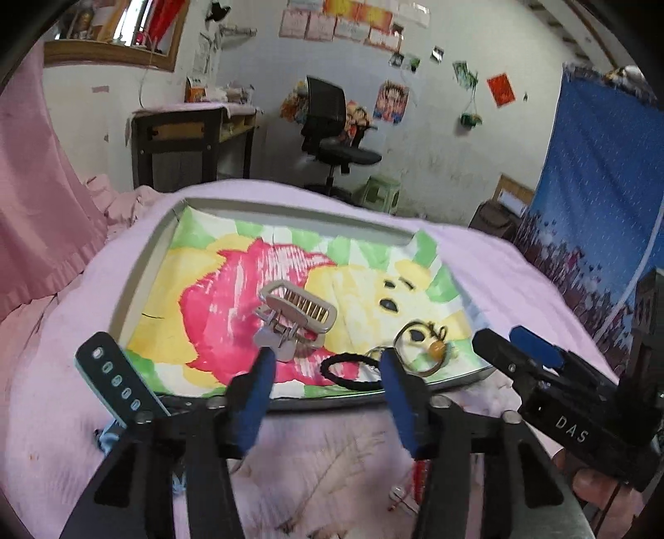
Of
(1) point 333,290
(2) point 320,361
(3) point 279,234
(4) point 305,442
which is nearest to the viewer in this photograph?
(4) point 305,442

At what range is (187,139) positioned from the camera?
719 mm

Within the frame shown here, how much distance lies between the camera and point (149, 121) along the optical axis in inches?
24.19

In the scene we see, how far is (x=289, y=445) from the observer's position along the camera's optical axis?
0.443 ft

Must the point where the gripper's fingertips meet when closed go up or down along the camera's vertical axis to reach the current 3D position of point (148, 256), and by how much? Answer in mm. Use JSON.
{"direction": "up", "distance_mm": 65}

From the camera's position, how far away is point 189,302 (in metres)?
0.20

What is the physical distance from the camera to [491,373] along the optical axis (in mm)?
218

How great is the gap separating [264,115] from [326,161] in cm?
68.3

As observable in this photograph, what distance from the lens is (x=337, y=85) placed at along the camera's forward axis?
4.948 ft

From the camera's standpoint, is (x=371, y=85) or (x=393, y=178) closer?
(x=371, y=85)

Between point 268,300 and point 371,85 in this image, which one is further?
point 371,85

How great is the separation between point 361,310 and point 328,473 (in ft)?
0.54

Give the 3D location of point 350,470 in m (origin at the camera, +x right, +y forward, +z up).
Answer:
(0.014, 0.130, -0.114)

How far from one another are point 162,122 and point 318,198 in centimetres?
73.2

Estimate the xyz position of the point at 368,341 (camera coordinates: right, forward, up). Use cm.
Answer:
(3.6, 22.8, -4.8)

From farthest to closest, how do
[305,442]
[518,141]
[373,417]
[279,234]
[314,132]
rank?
[518,141] > [314,132] > [279,234] > [373,417] > [305,442]

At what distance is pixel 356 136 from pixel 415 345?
6.426ft

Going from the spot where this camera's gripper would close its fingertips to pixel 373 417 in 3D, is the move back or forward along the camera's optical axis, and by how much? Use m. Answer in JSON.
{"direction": "forward", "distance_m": 0.035}

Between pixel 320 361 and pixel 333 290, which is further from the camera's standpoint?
pixel 333 290

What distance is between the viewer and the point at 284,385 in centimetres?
15.9

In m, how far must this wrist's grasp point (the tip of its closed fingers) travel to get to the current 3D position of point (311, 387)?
0.04

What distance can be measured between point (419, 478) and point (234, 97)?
5.830 ft

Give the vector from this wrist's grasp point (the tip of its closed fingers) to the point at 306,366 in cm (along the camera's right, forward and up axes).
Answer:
(-1.6, 5.6, -2.4)

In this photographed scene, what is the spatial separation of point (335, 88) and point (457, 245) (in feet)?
5.58

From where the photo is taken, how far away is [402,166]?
6.544ft

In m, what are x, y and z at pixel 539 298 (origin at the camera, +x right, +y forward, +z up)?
(0.449, 0.406, -0.021)

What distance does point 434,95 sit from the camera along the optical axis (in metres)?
1.57
